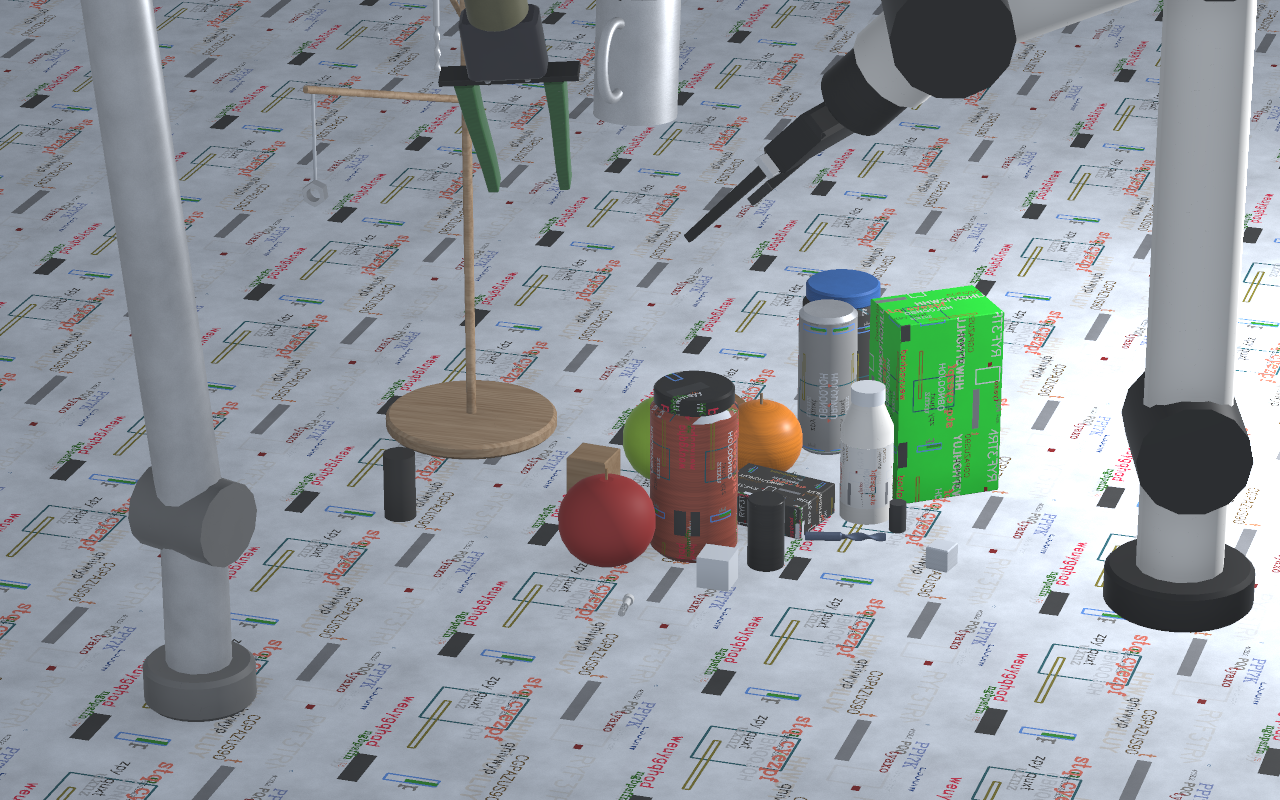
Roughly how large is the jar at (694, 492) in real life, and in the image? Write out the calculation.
Physical size ≈ 16.4 cm
Edges: (694, 371), (694, 562)
Apparent size = 562 − 371 = 191 px
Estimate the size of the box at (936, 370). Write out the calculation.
Physical size ≈ 18.5 cm
Edges: (936, 290), (936, 498)
Apparent size = 498 − 290 = 208 px
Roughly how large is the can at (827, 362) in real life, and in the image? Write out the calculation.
Physical size ≈ 14.1 cm
Edges: (826, 454), (828, 299)
Apparent size = √((828 − 826)² + (454 − 299)²) = 155 px
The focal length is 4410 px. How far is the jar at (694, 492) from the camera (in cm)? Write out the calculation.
Depth = focal length × physical size / apparent size = 4410 × 16.4 / 191 = 378.7 cm
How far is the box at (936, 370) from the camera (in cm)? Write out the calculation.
Depth = focal length × physical size / apparent size = 4410 × 18.5 / 208 = 392.2 cm
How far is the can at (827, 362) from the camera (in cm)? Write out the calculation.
Depth = focal length × physical size / apparent size = 4410 × 14.1 / 155 = 401.2 cm
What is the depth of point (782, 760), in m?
3.456
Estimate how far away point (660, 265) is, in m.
4.432
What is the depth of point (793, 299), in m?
4.348
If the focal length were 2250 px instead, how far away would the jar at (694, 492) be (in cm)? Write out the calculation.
Depth = focal length × physical size / apparent size = 2250 × 16.4 / 191 = 193.2 cm
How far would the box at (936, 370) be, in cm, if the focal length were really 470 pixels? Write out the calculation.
Depth = focal length × physical size / apparent size = 470 × 18.5 / 208 = 41.8 cm
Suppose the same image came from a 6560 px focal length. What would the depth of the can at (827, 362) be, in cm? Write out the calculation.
Depth = focal length × physical size / apparent size = 6560 × 14.1 / 155 = 596.7 cm
